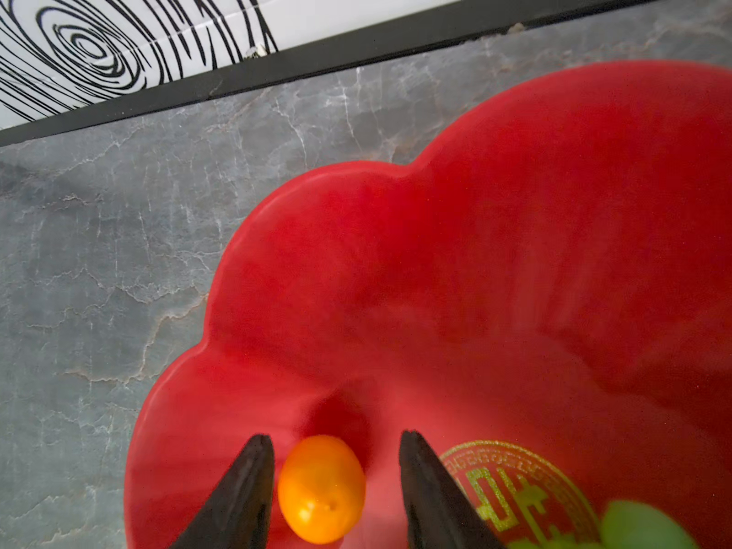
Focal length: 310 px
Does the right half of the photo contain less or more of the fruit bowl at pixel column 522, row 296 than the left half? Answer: more
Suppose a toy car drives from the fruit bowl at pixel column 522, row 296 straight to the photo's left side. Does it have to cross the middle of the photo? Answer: yes
